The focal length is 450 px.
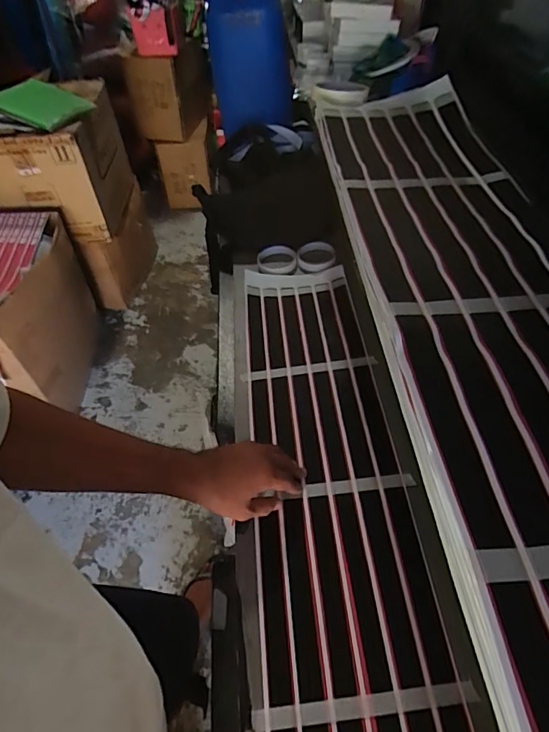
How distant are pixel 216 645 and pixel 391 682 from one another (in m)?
0.204

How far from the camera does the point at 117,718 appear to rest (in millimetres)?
299

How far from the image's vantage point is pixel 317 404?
2.430ft

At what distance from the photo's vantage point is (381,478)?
0.617 metres

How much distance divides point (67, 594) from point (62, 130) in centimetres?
170.5

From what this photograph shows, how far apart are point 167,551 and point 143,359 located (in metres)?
0.833

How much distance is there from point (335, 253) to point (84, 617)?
2.741ft

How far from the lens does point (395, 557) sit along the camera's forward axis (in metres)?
0.571

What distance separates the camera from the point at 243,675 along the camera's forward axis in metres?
0.499

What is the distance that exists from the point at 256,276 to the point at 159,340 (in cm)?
121.1

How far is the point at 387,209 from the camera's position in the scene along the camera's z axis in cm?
58.9

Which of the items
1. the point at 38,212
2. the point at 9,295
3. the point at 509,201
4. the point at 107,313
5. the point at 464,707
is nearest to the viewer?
the point at 464,707

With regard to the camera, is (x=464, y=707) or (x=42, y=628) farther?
(x=464, y=707)

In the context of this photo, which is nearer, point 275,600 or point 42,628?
point 42,628

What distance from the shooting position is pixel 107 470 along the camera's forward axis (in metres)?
0.462

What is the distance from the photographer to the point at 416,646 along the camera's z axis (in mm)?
503

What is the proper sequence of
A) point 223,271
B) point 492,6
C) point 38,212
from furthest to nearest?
1. point 38,212
2. point 223,271
3. point 492,6

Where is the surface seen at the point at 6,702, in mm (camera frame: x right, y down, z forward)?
(-138, 173, 232)

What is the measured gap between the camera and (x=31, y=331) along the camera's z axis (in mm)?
1604

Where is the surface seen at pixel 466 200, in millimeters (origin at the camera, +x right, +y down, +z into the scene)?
(240, -207, 557)

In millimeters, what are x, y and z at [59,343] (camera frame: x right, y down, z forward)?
(-797, -83, 1690)

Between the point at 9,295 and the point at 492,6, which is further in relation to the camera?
the point at 9,295

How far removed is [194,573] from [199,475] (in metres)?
0.958
